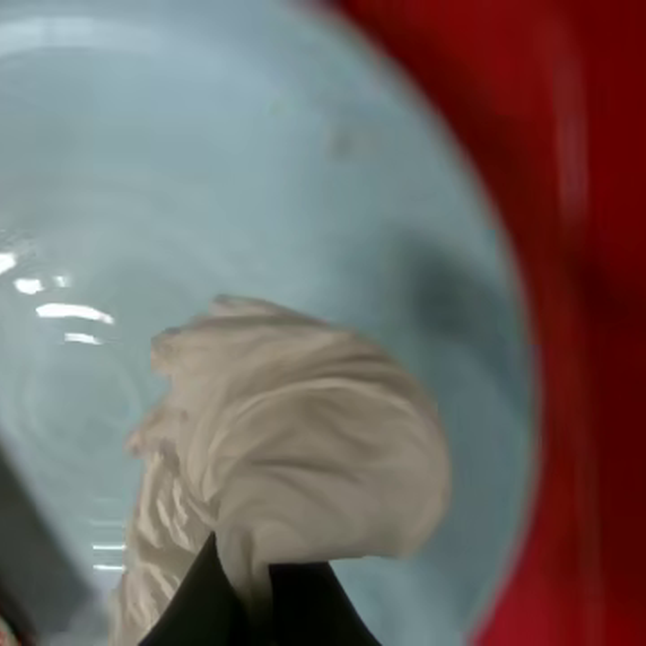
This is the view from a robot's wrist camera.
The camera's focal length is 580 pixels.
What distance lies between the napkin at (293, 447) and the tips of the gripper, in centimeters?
1.7 centimetres
